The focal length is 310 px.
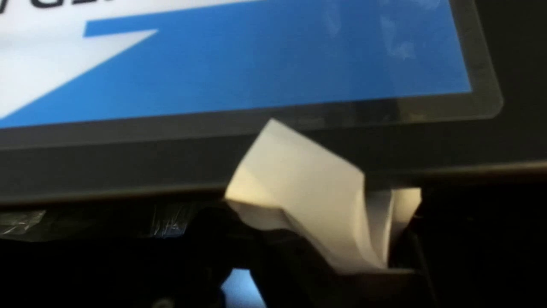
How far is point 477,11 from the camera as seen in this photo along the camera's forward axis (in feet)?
0.304

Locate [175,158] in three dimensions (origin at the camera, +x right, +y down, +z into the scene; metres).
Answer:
(-0.029, 0.001, 0.091)

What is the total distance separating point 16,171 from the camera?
3.79 inches

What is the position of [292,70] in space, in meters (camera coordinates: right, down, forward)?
(0.005, -0.026, 0.094)

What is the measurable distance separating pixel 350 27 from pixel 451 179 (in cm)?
5.3

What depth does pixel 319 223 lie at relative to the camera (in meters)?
0.085

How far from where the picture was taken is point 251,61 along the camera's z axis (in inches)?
3.81

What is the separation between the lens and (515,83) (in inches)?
3.35

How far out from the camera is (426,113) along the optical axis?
0.085m

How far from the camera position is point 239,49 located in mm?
99

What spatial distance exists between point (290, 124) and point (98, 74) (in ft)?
0.216

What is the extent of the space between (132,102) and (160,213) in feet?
1.355

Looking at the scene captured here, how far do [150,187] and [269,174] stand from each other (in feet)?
0.114

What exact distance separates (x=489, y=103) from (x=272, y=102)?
5.9cm

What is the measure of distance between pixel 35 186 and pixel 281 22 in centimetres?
9.1

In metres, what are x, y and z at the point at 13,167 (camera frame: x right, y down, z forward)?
(-0.081, 0.004, 0.097)

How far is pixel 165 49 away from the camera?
10.2cm

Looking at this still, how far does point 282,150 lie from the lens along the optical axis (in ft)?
0.289
